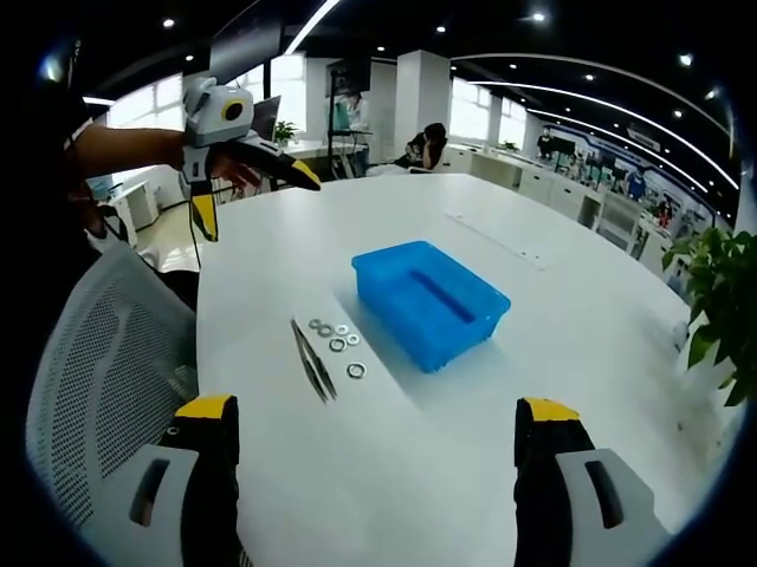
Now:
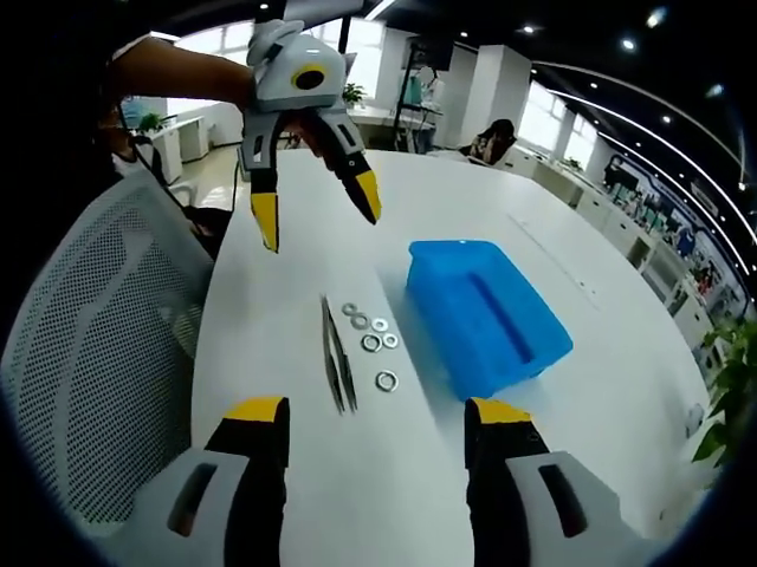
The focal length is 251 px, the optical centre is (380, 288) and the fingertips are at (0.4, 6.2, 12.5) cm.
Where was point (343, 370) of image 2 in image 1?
[319, 369]
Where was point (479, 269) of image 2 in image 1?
[417, 265]
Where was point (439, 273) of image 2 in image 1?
[381, 277]
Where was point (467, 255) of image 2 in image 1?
[404, 256]
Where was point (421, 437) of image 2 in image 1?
[396, 408]
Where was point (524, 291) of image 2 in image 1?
[458, 271]
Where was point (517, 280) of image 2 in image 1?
[450, 265]
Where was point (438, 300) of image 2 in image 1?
[385, 299]
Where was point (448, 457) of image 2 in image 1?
[422, 421]
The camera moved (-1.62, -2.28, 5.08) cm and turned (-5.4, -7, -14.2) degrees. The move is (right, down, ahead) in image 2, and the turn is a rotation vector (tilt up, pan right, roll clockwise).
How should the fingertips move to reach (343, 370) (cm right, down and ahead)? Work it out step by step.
In image 1: (319, 369)
Lens distortion: small
With the camera's turn undone = (319, 369) rotated by (5.4, 7, 14.2) degrees = (337, 329)
Parallax in y = 329 - 370 = -41 px
Pixels from centre = 329 - 288 = 41 px
Depth = (focal length * move down - pixels from centre * move ahead) / parallax = (251 * (-2.28) - 41 * 5.08) / (-41) = (-572.28 - 208.28) / (-41) = -780.56 / (-41) = 19.0 cm
Right of the camera: about -3.0 cm
Down from the camera: about 6.5 cm
Offset = (right, down, depth) - fingertips = (-3.0, 6.5, 19.0) - (0.4, 6.2, 12.5) = (-3.4, 0.3, 6.5) cm
Between the fingers? no
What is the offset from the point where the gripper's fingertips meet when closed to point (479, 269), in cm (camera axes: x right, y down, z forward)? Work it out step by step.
In image 1: (417, 265)
Lens distortion: too large to triangulate
Estimated depth: about 31.0 cm
Right of the camera: about 13.0 cm
Down from the camera: about -2.5 cm
Offset = (right, down, depth) - fingertips = (13.0, -2.5, 31.0) - (0.4, 6.2, 12.5) = (12.6, -8.7, 18.5) cm
Between the fingers? no
